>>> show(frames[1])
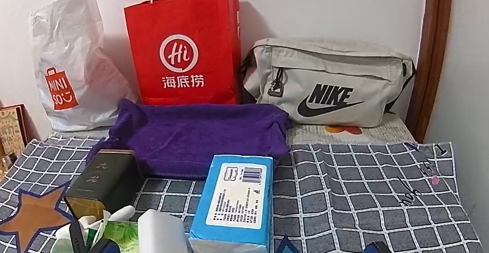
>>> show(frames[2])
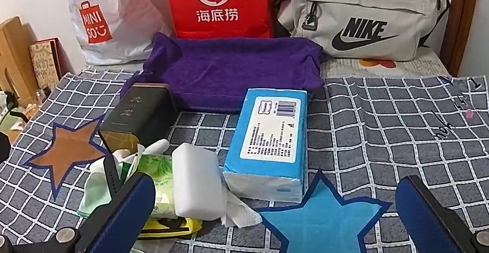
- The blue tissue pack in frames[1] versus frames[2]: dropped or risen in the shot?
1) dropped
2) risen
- 1) dropped
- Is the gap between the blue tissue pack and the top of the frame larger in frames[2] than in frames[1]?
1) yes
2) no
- 2) no
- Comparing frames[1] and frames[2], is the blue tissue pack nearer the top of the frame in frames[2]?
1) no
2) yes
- 2) yes
